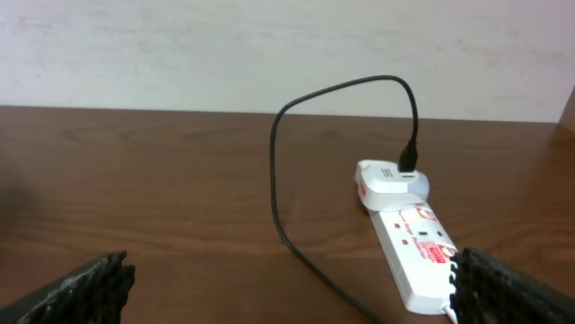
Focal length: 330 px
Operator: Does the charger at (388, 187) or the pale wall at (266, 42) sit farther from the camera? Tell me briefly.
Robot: Farther: the pale wall
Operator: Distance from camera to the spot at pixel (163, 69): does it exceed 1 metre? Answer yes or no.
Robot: no
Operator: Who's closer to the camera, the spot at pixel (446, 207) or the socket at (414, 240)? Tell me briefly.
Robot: The socket at (414, 240) is nearer.
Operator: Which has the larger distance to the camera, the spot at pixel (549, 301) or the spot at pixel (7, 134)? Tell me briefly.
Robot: The spot at pixel (7, 134).
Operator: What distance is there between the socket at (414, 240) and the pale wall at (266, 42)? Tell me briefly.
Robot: Somewhere around 0.403 metres.
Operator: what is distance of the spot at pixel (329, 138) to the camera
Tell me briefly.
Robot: Approximately 0.542 metres.
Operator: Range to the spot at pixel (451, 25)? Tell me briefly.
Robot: 0.553 metres.
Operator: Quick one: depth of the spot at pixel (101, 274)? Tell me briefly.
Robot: 0.078 metres or so.
